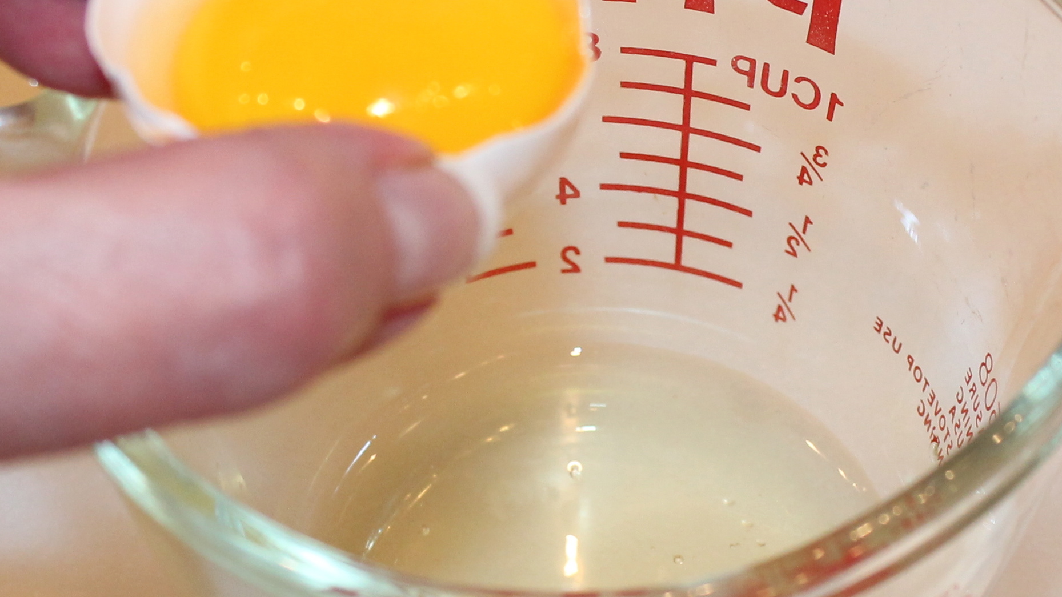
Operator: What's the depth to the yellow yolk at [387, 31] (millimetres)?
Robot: 214 millimetres
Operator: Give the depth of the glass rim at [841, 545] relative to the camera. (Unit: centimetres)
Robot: 19.3 centimetres
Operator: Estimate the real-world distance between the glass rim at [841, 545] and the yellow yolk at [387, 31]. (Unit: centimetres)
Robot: 6.4 centimetres
